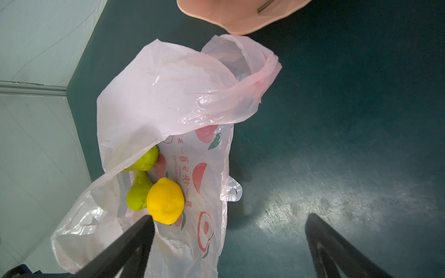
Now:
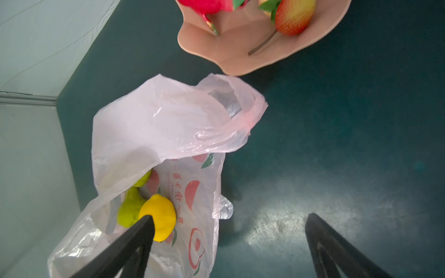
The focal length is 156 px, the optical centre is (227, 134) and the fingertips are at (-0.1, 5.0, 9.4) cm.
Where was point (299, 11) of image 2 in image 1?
out of view
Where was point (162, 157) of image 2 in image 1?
[165, 134]
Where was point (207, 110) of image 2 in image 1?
[210, 72]
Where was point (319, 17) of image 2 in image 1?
out of view
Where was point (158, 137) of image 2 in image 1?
[159, 110]
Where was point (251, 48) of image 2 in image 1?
[260, 4]
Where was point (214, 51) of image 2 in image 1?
[219, 12]
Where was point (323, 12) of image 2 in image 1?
out of view
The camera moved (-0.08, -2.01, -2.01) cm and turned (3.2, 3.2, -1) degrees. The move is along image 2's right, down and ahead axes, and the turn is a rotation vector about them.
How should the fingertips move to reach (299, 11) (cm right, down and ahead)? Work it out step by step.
In image 1: out of view, so can't triangulate
Depth by eye ≈ 15.1 cm
Right of the camera ≈ 6.9 cm
Down from the camera ≈ -11.3 cm
Offset = (right, down, depth) - fingertips = (6.9, -11.3, 15.1) - (-0.1, 5.0, 9.4) = (7.0, -16.3, 5.7) cm
Between the fingers? no
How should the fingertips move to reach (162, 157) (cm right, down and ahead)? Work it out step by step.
In image 1: (165, 134)
Lens distortion: small
With the camera's turn undone = (165, 134) rotated by (-3.2, -3.2, 1) degrees = (155, 142)
Disparity in y = 142 - 157 = -15 px
Pixels from centre = 142 - 134 = 8 px
Depth = (focal length × move down - pixels from centre × move ahead) / disparity = (156 × (-2.01) - 8 × (-2.01)) / (-15) = (-313.56 - (-16.08)) / (-15) = -297.48 / (-15) = 19.8 cm
Right of the camera ≈ -8.3 cm
Down from the camera ≈ 2.7 cm
Offset = (right, down, depth) - fingertips = (-8.3, 2.7, 19.8) - (-0.1, 5.0, 9.4) = (-8.2, -2.3, 10.4) cm
Between the fingers? no
